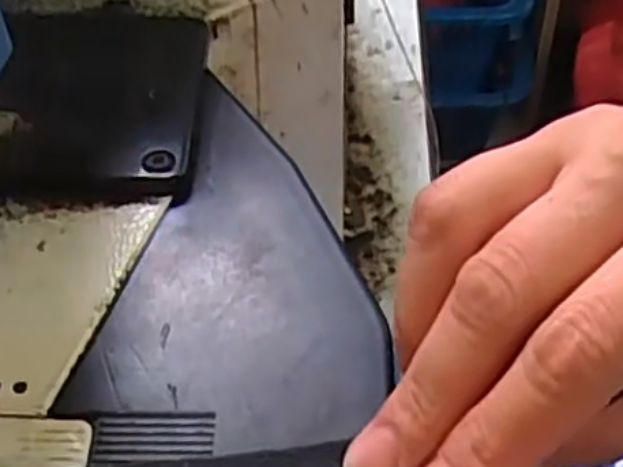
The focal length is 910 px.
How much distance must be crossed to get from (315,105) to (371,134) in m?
0.164

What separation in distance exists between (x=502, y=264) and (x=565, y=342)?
0.069 feet

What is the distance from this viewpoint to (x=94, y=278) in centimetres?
24.7

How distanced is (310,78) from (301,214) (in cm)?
11.3

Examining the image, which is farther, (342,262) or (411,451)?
(342,262)

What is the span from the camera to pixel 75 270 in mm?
248

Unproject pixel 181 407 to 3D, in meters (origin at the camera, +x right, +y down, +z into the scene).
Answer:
(-0.031, 0.042, 0.218)

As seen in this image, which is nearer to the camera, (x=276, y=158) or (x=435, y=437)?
(x=435, y=437)

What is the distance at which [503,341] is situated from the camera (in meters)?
0.183

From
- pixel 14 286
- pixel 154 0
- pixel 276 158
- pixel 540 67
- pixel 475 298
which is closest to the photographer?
pixel 475 298

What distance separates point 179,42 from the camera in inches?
12.22

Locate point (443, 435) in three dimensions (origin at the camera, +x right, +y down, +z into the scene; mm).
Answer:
(28, 42, 188)

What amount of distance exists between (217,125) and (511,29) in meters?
0.946

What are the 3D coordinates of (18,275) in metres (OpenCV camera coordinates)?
(-0.078, 0.011, 0.246)

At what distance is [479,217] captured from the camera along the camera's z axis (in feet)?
0.635

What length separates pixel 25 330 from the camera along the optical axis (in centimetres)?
23.4

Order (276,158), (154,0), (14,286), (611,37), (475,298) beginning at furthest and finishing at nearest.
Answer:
(611,37) → (154,0) → (276,158) → (14,286) → (475,298)

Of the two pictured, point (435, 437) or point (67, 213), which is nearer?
point (435, 437)

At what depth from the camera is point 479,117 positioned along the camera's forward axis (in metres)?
1.127

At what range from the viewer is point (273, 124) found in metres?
0.360

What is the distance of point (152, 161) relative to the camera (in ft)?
0.863

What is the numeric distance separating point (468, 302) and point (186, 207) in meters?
0.105
